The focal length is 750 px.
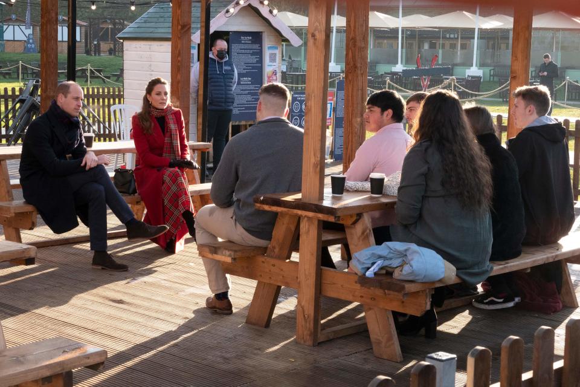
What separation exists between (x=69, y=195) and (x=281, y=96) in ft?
6.63

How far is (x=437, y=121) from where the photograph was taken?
370cm

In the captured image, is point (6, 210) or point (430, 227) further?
point (6, 210)

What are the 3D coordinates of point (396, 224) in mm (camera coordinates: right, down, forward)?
(549, 161, 3881)

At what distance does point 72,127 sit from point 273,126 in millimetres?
2081

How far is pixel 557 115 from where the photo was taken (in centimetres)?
2198

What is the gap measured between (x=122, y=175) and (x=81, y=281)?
128cm

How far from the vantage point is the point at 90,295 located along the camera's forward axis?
4867 millimetres

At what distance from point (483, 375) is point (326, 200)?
1630mm

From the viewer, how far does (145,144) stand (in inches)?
241

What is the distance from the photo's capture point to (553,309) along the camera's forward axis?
4.68 metres

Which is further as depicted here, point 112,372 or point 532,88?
point 532,88

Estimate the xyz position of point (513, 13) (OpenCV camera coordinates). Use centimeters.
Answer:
(19, -15, 62)

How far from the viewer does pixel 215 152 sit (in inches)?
393

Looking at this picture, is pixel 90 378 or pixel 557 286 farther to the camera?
pixel 557 286

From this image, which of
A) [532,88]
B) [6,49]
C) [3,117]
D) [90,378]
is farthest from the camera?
[6,49]

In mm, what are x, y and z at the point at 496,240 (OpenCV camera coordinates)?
(1152, 265, 4184)

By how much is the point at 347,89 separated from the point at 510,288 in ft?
6.65

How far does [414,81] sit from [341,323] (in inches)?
1124

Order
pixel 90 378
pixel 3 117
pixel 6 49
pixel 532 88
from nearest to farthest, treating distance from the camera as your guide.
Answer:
pixel 90 378
pixel 532 88
pixel 3 117
pixel 6 49

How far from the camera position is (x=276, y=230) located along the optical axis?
412 cm

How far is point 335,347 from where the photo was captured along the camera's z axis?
3.98 m

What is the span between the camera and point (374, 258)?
11.8ft
